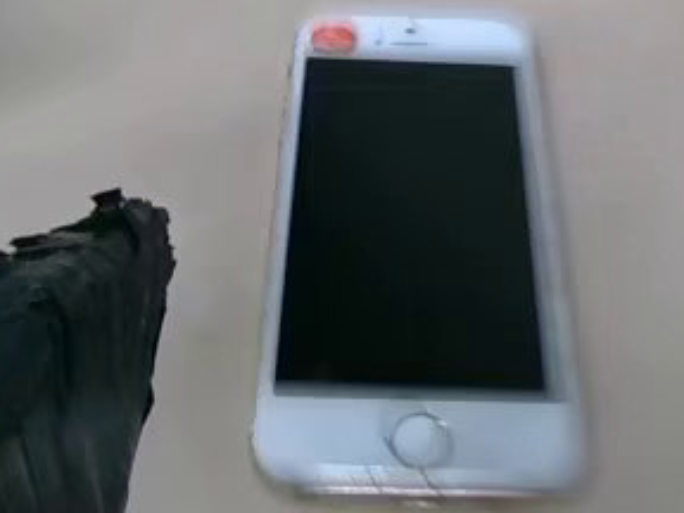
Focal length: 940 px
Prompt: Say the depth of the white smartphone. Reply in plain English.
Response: Measured from the camera, the white smartphone is 16.9cm away.

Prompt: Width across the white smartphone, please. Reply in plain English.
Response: The span of the white smartphone from edge to edge is 5.5cm.

